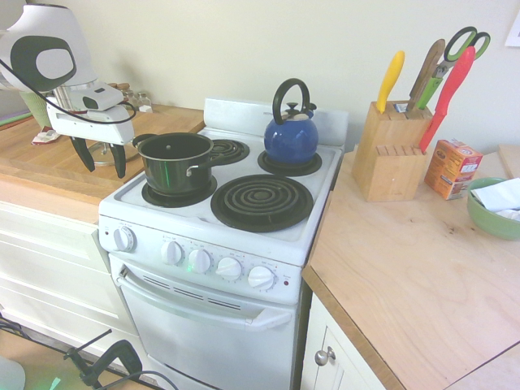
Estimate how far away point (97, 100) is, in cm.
60.0
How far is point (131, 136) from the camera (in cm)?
66.7
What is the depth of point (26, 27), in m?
0.504
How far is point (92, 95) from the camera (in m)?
0.604
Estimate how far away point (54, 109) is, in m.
0.670
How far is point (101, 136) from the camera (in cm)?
66.7
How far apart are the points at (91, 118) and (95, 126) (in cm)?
1.7
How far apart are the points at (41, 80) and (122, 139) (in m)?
0.171
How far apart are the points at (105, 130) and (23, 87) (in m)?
0.159
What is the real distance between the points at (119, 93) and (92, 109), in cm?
6.4
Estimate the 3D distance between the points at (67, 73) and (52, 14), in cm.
9.7
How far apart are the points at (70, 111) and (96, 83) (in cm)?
7.9
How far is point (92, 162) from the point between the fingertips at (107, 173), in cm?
4.5
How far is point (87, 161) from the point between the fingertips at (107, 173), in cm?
5.2
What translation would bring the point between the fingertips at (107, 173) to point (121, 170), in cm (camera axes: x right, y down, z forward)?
4.6, -0.5, -2.9
